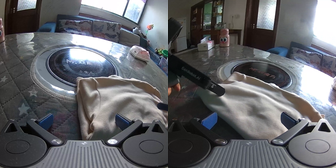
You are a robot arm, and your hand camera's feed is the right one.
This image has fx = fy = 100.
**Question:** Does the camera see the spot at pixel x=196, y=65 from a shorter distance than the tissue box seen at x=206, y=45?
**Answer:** Yes.

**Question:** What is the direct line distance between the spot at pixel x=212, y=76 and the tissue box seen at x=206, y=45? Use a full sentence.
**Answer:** As the crow flies, the spot at pixel x=212, y=76 to the tissue box seen at x=206, y=45 is 16.2 inches.

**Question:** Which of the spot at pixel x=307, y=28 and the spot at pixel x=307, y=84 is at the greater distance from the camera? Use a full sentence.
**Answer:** Between the spot at pixel x=307, y=28 and the spot at pixel x=307, y=84, the more distant from the lens is the spot at pixel x=307, y=28.

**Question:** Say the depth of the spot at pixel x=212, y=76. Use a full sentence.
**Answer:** The estimated depth of the spot at pixel x=212, y=76 from the camera is 12.4 inches.

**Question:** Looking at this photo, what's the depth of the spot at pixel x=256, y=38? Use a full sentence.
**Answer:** Looking through the camera, the spot at pixel x=256, y=38 is about 94.6 inches away.

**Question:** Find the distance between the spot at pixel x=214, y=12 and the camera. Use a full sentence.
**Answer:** The estimated depth of the spot at pixel x=214, y=12 from the camera is 102.1 inches.

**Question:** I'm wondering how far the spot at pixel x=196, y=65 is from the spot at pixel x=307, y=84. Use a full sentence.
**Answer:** From the spot at pixel x=307, y=84 to the spot at pixel x=196, y=65 it is 19.0 inches.

